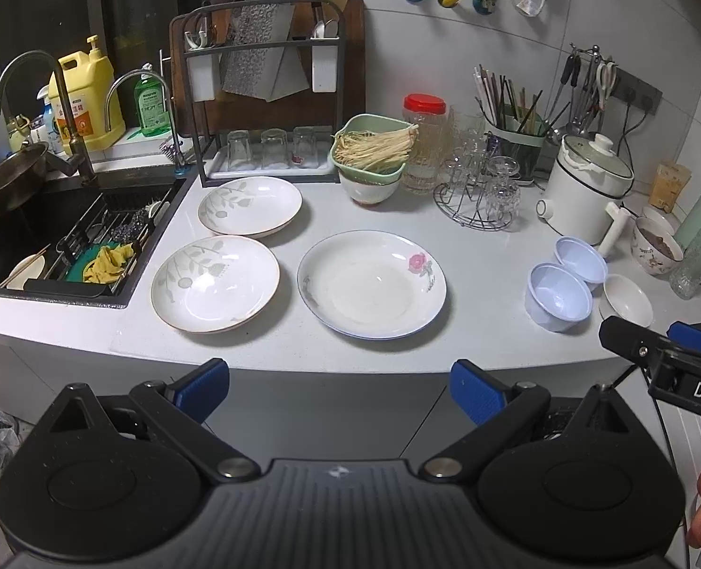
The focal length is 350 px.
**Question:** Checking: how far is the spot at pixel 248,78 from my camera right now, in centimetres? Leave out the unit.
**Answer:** 54.0

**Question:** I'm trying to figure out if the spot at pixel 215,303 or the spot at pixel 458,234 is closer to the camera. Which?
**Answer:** spot at pixel 215,303

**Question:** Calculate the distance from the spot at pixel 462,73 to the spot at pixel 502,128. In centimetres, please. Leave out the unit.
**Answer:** 15.8

